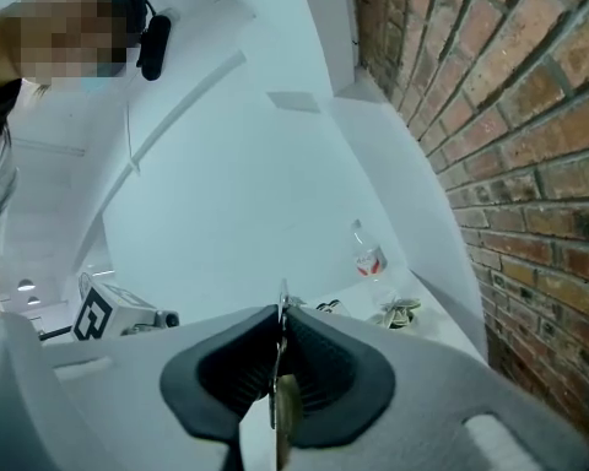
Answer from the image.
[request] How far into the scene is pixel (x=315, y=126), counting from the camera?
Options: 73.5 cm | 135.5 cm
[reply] 73.5 cm
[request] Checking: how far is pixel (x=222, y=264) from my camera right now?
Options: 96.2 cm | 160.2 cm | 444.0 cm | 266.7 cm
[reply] 96.2 cm
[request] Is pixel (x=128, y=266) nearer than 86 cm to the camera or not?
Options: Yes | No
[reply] No
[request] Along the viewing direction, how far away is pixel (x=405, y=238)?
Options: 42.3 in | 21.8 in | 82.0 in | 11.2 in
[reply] 21.8 in
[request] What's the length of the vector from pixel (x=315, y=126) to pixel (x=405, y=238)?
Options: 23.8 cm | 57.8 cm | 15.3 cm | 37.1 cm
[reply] 57.8 cm
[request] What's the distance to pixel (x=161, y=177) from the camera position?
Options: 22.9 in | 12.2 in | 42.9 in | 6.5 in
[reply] 42.9 in
